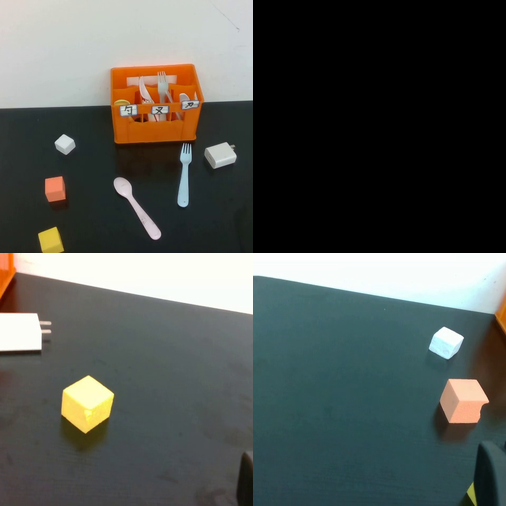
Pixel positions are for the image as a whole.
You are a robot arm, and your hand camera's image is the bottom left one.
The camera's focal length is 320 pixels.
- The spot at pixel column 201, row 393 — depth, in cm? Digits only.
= 41.4
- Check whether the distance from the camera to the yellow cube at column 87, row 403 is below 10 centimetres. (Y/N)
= N
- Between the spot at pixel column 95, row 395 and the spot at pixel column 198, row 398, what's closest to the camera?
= spot at pixel column 95, row 395
